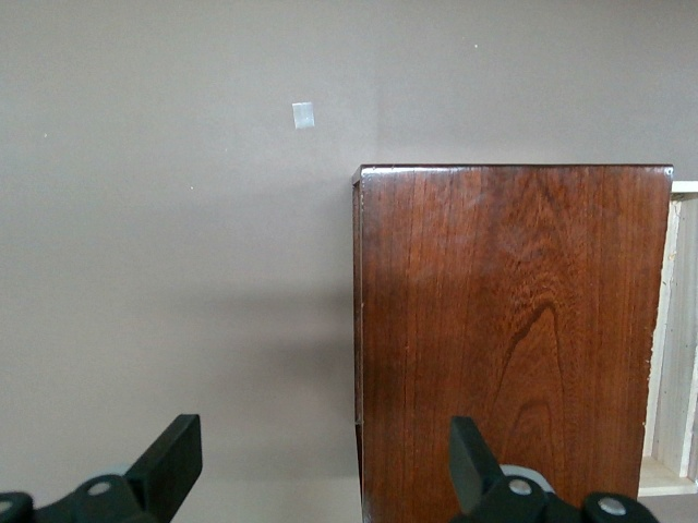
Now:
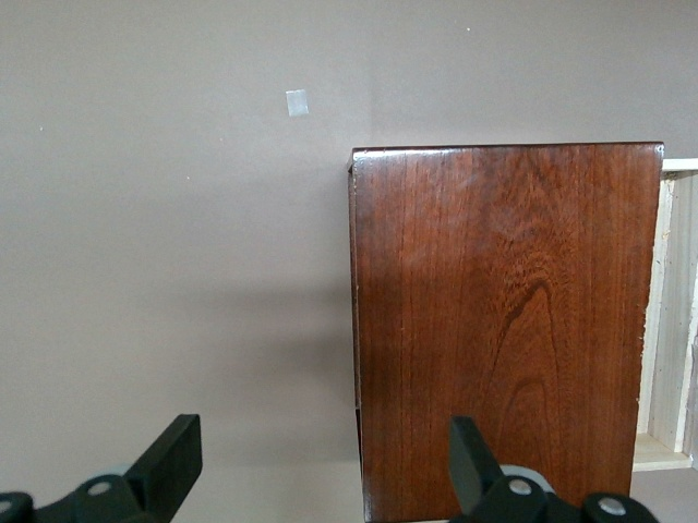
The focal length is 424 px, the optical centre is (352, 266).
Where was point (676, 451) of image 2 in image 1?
[681, 476]
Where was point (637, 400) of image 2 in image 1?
[643, 424]
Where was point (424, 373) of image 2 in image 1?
[428, 393]
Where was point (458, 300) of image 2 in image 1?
[464, 319]
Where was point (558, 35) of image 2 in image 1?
[566, 54]
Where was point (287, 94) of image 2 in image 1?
[293, 106]
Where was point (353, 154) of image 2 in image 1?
[361, 170]
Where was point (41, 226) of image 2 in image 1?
[42, 233]
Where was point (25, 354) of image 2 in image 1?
[21, 362]
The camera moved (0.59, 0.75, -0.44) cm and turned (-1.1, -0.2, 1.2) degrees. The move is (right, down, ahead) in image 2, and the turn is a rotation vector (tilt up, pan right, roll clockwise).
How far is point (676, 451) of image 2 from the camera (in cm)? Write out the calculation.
Match in image 1: (681, 476)
Lens distortion: small
With the camera's turn undone = (681, 476) rotated by (1.1, 0.2, -1.2) degrees = (685, 460)
Disparity in x = 685 - 676 = 9 px, too small to triangulate
Depth by eye ≈ 45.1 cm
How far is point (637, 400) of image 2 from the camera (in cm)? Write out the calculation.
Match in image 1: (643, 424)
Lens distortion: small
With the camera's turn undone = (643, 424) rotated by (1.1, 0.2, -1.2) degrees = (646, 409)
Disparity in x = 646 - 637 = 9 px, too small to triangulate
Depth by eye ≈ 38.2 cm
